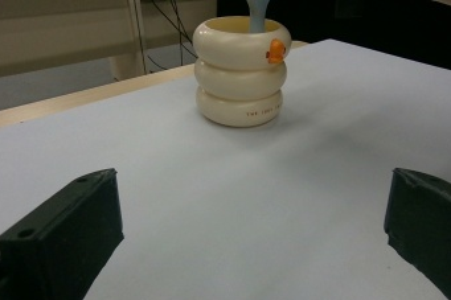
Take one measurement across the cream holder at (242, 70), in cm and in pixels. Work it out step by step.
True size: about 9.7 cm
Opposite edges: (195, 71), (286, 71)
Size in pixels = 286 - 195 = 91 px
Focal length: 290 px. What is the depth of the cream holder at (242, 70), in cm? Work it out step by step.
Distance = focal length * true size / size in pixels = 290 * 9.7 / 91 = 30.9 cm
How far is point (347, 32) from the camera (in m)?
0.938
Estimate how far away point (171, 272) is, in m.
0.182
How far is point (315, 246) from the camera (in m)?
0.201
